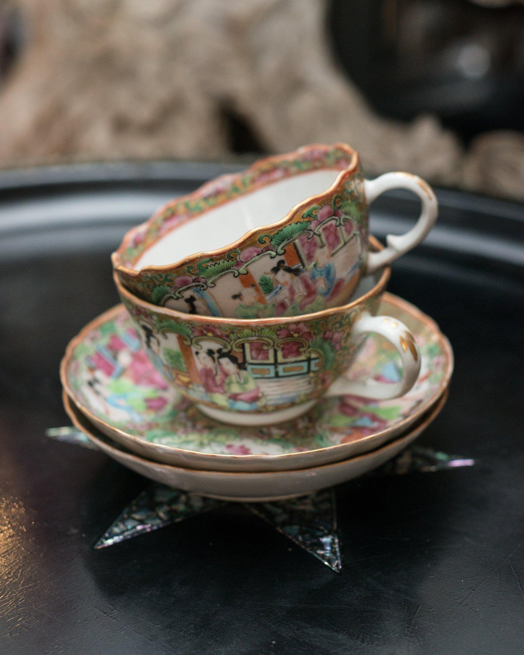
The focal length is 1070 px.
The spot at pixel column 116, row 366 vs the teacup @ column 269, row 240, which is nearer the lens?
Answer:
The teacup @ column 269, row 240
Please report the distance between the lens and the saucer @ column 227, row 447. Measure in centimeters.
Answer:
39 cm
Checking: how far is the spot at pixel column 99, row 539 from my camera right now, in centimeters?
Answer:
36 cm
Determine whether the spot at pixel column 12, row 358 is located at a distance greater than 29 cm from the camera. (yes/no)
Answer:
Yes
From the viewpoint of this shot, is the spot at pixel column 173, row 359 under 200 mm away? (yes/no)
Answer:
No
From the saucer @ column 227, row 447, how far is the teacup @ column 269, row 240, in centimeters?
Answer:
8 cm
